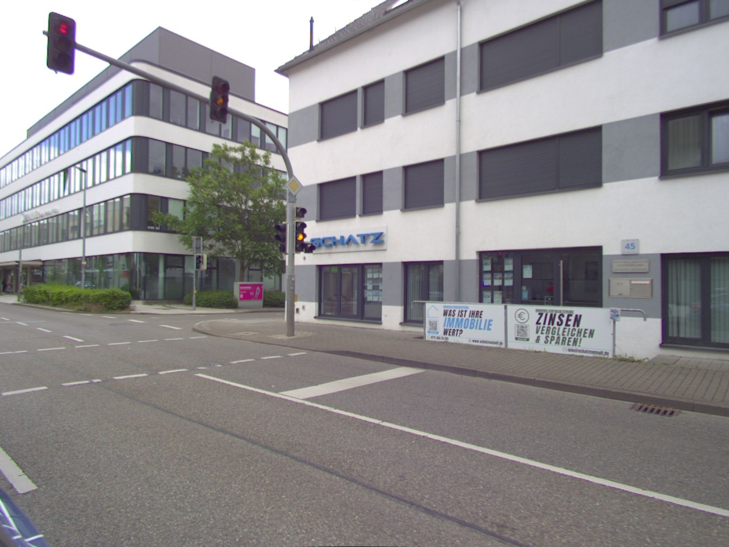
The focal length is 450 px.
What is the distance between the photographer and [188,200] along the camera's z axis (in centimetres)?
3178

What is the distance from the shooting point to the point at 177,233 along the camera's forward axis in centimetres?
3023

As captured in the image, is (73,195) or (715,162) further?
(73,195)

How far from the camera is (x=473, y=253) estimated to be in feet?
38.3

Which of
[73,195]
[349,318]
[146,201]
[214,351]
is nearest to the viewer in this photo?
[214,351]

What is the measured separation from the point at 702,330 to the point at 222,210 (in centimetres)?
2584

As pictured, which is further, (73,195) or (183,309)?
(73,195)

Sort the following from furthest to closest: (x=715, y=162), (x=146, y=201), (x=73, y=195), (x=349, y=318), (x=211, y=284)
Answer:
(x=73, y=195)
(x=211, y=284)
(x=146, y=201)
(x=349, y=318)
(x=715, y=162)

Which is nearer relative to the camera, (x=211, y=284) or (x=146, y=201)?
(x=146, y=201)

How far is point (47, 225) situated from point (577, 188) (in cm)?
4547

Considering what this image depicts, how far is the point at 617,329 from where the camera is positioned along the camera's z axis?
8.47m

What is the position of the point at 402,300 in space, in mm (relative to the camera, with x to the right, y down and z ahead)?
(1085, 750, 13206)

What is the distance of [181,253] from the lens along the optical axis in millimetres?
31330

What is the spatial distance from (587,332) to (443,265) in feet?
14.2

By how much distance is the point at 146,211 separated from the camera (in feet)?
97.5

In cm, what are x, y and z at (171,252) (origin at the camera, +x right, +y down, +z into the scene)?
(-1313, -136, 3082)

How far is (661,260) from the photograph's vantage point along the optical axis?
9.04 m

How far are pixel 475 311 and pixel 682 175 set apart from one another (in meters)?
5.24

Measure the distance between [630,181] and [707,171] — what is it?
1.26 m

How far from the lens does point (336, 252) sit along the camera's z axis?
14.9 metres

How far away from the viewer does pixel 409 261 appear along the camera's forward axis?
12982 millimetres

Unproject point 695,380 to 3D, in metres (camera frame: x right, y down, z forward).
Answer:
(5.29, 1.66, 7.37)

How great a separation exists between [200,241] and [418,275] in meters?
23.5
